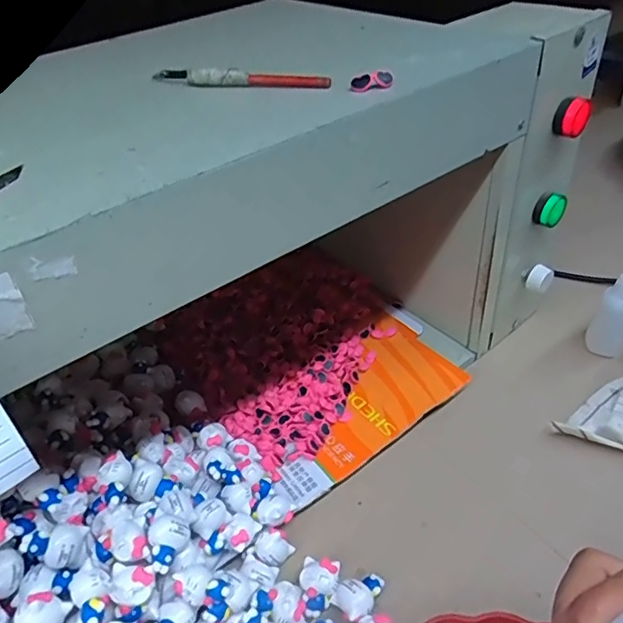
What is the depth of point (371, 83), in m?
0.287
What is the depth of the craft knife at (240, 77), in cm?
31.6
